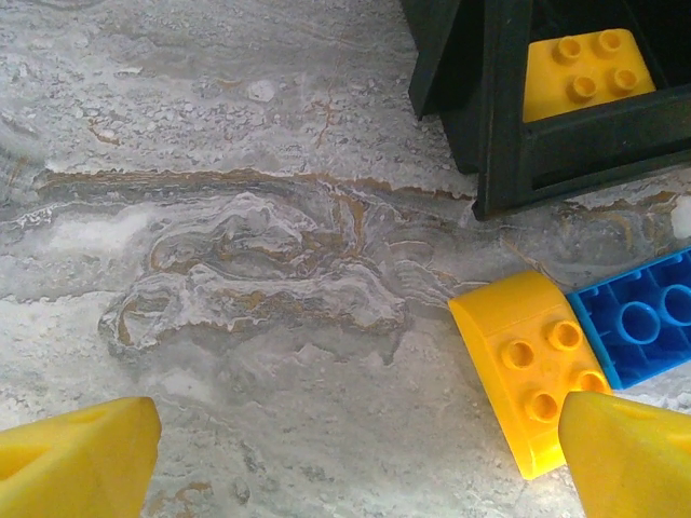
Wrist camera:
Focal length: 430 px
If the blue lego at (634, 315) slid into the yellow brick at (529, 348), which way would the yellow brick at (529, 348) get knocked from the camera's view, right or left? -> left
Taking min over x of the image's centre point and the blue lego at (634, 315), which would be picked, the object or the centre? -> the centre
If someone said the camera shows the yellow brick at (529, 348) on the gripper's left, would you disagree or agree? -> disagree
